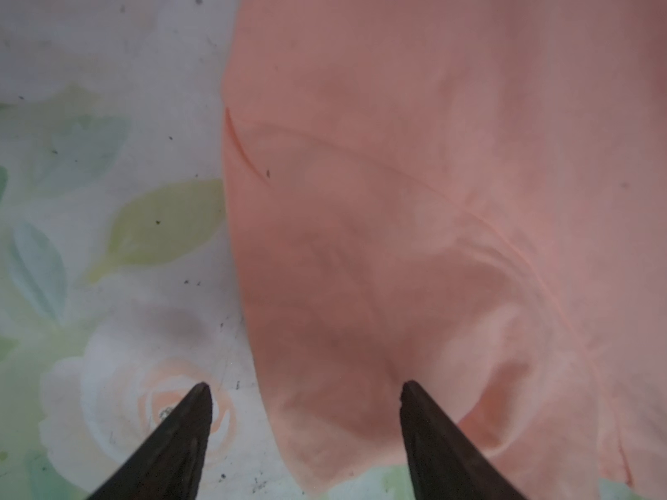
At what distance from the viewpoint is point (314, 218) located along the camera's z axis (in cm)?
10.8

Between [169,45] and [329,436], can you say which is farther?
[329,436]

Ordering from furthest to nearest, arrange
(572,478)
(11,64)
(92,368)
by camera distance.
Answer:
(572,478) → (92,368) → (11,64)

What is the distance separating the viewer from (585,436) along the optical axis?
0.146 m

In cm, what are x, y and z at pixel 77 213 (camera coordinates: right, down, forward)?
(-9.4, -1.2, 9.4)

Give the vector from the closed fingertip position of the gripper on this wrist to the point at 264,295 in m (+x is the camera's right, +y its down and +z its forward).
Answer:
(-0.019, -0.031, 0.016)

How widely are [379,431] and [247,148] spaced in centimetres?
12.2

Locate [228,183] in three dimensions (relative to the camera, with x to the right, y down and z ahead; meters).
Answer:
(-0.039, -0.023, 0.101)

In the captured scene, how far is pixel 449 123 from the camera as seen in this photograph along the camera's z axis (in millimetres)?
108

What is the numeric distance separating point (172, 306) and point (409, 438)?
9.5 centimetres

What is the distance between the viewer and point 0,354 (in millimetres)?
99

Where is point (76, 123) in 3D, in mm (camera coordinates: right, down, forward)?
(-89, -41, 88)

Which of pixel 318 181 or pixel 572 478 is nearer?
pixel 318 181

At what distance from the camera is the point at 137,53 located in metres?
0.087

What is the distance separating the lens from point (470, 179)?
0.372ft

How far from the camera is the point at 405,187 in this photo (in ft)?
0.362

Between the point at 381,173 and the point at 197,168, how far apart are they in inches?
2.69

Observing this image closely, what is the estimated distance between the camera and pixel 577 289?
0.429 ft

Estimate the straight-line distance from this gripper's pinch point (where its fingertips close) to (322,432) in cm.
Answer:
3.8

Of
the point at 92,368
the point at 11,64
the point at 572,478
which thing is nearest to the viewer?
the point at 11,64

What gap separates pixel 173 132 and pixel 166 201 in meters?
0.023

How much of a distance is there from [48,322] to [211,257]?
0.220 ft

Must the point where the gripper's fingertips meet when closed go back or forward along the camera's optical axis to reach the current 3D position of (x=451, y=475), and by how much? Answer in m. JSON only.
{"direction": "back", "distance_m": 0.026}

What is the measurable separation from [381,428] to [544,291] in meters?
0.088

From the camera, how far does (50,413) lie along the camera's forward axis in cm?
10.7

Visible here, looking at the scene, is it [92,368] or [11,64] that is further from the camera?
[92,368]

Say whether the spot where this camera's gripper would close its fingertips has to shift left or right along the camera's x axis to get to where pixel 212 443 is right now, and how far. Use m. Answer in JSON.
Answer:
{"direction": "left", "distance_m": 0.044}
